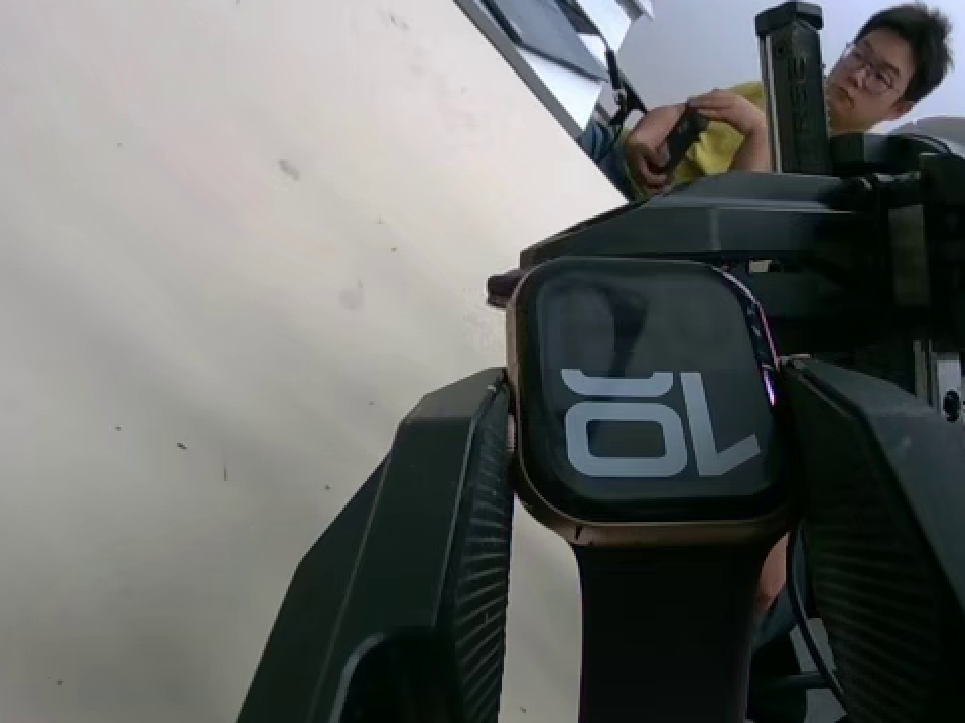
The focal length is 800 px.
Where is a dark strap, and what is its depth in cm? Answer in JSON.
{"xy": [665, 611], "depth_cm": 8.7}
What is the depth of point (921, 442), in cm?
7.3
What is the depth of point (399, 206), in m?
0.33
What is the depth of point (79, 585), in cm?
14.2
